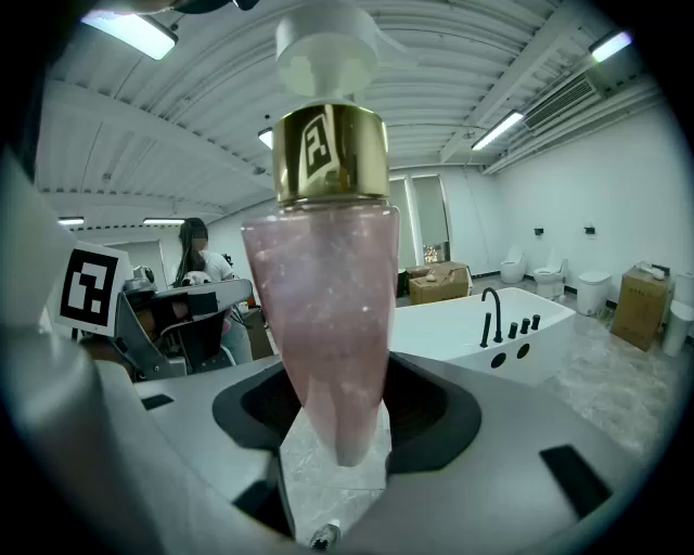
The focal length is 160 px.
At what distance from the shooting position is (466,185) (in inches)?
117.55

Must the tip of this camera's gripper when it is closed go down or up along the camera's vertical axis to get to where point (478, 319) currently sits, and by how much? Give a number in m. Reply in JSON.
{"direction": "down", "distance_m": 0.262}

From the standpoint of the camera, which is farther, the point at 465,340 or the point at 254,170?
the point at 254,170

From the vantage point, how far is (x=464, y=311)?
106.1 centimetres

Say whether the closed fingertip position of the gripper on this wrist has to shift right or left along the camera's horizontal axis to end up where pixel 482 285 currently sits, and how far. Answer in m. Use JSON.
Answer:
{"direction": "right", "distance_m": 2.767}

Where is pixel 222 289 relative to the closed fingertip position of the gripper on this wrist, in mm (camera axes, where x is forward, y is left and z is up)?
(48, 132, 34)

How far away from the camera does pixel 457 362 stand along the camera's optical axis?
2.171 feet

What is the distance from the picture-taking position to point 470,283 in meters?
2.059

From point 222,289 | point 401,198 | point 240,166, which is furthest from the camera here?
point 401,198

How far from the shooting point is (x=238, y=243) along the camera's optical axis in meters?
3.792

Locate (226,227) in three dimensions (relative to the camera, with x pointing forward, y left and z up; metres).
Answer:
(3.750, 3.307, 1.256)

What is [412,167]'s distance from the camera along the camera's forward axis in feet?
10.281

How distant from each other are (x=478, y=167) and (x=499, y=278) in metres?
2.630

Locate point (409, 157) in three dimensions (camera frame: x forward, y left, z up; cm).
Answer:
(284.2, -127.0, 239.0)

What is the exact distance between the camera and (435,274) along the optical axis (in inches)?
92.86

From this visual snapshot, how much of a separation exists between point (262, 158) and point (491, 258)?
5.099 meters

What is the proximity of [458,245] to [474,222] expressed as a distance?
674mm

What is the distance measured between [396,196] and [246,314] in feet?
11.607

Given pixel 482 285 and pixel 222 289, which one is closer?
pixel 222 289

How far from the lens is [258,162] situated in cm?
214.0

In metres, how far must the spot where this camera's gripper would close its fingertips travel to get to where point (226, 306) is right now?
0.137

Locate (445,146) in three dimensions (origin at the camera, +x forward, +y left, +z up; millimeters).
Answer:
(2381, -1862, 2422)

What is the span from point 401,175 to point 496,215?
8.039 ft

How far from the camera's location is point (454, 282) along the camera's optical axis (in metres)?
2.096

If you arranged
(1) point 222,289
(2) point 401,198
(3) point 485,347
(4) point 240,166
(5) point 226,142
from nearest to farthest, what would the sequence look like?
1. (1) point 222,289
2. (3) point 485,347
3. (5) point 226,142
4. (4) point 240,166
5. (2) point 401,198

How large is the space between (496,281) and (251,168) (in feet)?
16.721

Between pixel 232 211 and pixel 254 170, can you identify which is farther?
pixel 232 211
